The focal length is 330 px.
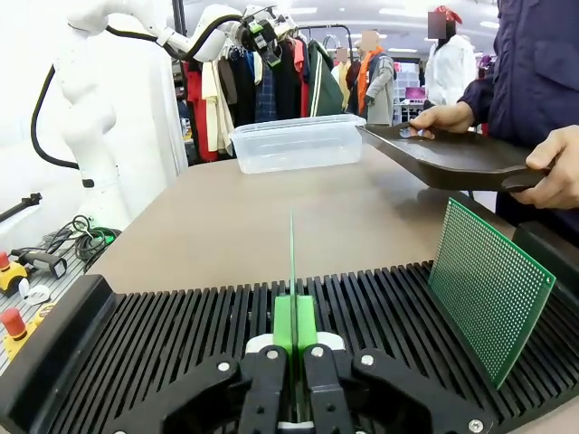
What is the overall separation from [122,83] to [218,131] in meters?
0.683

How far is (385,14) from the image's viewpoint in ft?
16.497

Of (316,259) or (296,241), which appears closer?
(316,259)

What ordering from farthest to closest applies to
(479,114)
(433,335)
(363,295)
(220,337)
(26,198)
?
(26,198) → (479,114) → (363,295) → (220,337) → (433,335)

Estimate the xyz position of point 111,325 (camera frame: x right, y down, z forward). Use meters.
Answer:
(-0.153, 0.088, 0.242)

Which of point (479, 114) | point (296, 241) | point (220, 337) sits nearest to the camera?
point (220, 337)

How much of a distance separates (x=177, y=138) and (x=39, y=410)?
221.0cm

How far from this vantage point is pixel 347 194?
56.6cm

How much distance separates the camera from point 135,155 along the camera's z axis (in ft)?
5.956

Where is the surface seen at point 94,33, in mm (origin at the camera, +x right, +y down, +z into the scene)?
(-575, -560, 716)

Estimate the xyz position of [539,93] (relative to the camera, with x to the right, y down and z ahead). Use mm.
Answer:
(401, -210, 384)

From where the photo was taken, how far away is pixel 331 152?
744 mm

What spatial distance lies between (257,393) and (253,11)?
2.840 feet

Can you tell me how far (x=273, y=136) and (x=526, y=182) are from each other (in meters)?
0.533

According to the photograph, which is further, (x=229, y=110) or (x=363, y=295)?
(x=229, y=110)

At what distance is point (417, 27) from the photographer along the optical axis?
225.26 inches

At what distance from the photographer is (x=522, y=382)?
144 mm

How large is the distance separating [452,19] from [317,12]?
3.739m

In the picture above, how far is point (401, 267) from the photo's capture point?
11.36 inches

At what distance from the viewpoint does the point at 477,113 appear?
0.603 meters

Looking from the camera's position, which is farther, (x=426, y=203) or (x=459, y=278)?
(x=426, y=203)

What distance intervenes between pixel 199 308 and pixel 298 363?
6.49 inches

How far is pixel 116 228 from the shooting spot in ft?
2.764
